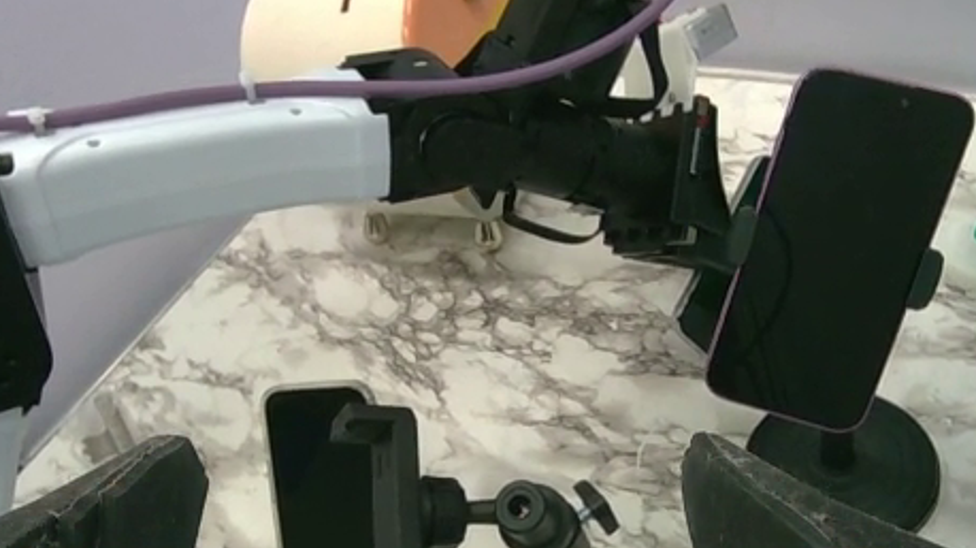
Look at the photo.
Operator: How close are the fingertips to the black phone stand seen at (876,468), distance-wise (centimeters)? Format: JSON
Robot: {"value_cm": 43.1}
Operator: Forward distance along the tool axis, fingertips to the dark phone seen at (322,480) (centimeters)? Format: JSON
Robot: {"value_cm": 17.3}
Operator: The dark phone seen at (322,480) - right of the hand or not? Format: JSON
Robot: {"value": false}
